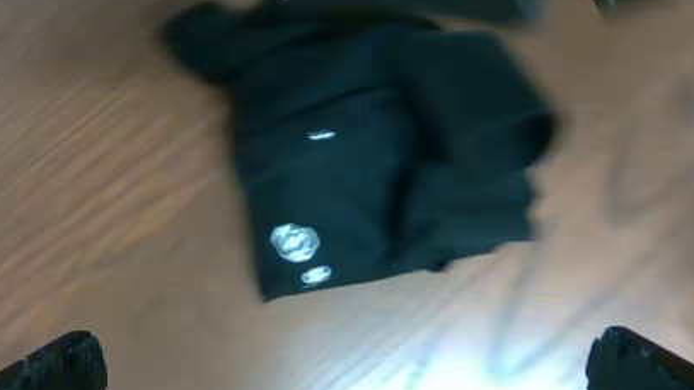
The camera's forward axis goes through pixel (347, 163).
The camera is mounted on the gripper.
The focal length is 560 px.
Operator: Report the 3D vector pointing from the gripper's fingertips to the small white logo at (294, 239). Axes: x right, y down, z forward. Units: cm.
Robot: -3.0, 1.0, 22.2
